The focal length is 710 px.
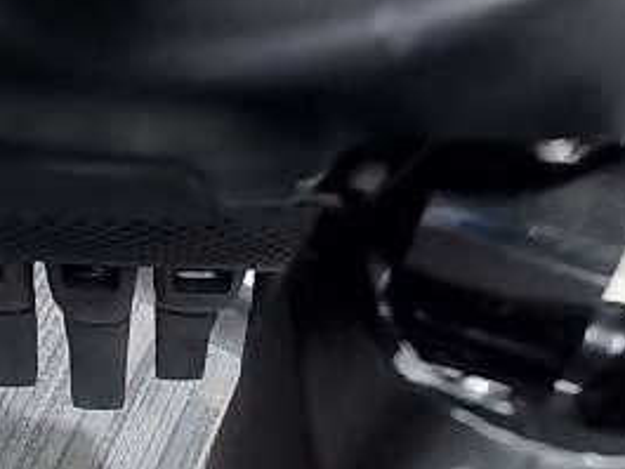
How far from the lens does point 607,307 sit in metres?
0.067

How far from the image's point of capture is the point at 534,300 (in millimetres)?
64

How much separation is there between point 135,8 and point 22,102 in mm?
12

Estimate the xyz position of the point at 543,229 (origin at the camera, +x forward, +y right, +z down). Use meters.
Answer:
(0.062, 0.018, 0.000)

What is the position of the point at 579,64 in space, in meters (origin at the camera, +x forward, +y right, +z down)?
(0.060, 0.019, -0.012)

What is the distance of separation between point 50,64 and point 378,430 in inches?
1.54

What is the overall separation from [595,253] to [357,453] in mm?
24

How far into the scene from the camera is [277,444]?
0.064 metres

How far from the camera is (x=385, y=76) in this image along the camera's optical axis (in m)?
0.060

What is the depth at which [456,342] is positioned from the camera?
0.210 ft

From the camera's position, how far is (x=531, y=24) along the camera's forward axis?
58 millimetres

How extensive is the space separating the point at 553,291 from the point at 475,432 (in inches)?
0.54

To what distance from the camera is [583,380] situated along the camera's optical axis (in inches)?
2.59

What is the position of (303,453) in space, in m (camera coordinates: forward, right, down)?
(0.061, -0.001, 0.019)

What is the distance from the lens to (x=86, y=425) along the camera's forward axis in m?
0.582

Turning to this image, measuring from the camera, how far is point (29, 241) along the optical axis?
81mm
